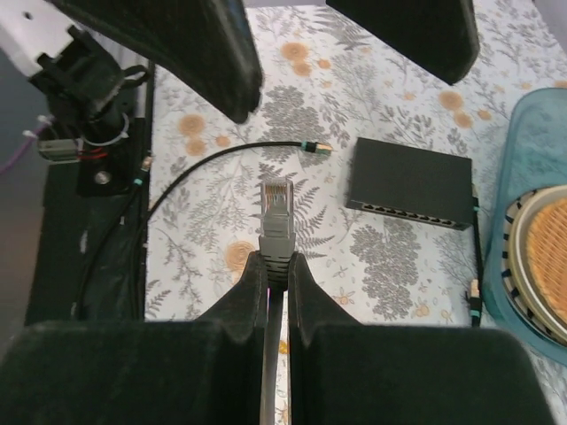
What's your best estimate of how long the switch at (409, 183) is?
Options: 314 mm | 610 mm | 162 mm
162 mm
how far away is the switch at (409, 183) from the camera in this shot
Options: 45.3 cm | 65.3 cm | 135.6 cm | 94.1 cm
45.3 cm
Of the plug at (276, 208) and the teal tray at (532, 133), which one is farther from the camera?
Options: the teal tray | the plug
the teal tray
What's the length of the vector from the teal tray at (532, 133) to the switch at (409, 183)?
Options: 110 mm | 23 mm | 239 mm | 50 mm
239 mm
